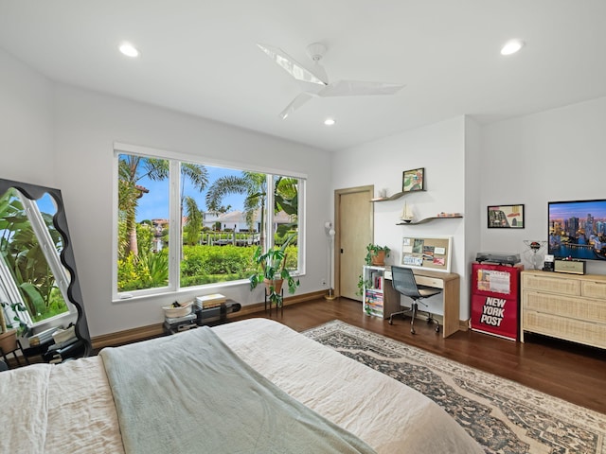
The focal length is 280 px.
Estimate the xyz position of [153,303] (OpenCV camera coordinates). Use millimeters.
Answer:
(-1784, 912, 3354)

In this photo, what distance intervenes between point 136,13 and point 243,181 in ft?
8.34

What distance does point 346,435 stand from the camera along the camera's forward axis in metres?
0.89

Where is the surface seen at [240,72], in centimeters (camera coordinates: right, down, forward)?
(-57, -143, 259)

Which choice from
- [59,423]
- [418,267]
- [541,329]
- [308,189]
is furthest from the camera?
[308,189]

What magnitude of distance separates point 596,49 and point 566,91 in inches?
31.8

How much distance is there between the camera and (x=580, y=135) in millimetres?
3170

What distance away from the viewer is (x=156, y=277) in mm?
3482

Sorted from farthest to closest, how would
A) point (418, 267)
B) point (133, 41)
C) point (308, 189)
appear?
point (308, 189) → point (418, 267) → point (133, 41)

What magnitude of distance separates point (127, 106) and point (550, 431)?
463cm

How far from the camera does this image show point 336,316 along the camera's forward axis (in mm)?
4078

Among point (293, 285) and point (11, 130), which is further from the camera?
point (293, 285)

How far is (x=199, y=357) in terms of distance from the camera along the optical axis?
1458mm

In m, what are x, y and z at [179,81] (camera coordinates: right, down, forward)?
(-1.21, -1.43, 2.75)

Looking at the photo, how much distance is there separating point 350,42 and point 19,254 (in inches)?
121

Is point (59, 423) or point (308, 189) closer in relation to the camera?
point (59, 423)

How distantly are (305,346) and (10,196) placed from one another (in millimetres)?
2556

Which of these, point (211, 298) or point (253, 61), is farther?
point (211, 298)

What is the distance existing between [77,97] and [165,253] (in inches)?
73.6

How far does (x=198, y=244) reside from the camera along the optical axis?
383cm

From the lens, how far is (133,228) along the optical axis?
3.32 meters

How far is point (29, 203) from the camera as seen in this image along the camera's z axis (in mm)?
2357

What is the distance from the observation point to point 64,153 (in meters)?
2.80
